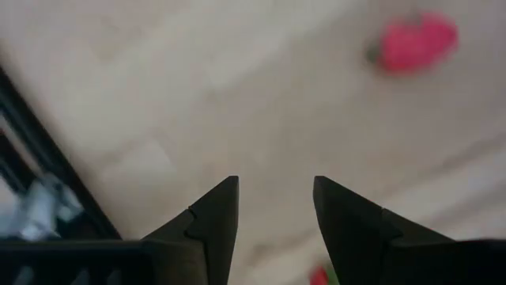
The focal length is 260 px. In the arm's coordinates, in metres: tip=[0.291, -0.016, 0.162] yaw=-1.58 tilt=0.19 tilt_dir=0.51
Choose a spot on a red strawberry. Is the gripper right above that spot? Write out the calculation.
Red strawberry: pixel (419, 39)
Spot straight below the gripper: (280, 134)
Error right in the image ≈ 0.112 m
Error up in the image ≈ 0.086 m
Image right, in the arm's axes = (cos(yaw), sin(yaw)) = (cos(-1.58), sin(-1.58)) = (-0.009, -1.000)
Image up, in the arm's axes = (-sin(yaw), cos(yaw)) = (1.000, -0.009)
Move = error right · image right + error up · image up = 0.112 · (-0.009, -1.000) + 0.086 · (1.000, -0.009) = (0.085, -0.113) m
Target = tip + move = (0.291, -0.016) + (0.085, -0.113) = (0.376, -0.129) m
Distance to move = √(0.085² + (-0.113)²) = 0.141 m
Lined up (within 0.02 m)? 0.141 ≥ 0.02, so no
